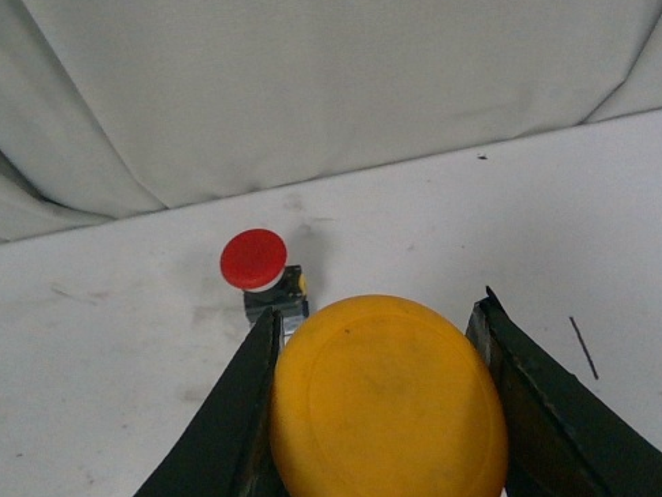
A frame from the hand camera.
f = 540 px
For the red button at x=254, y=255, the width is 0.04 meters.
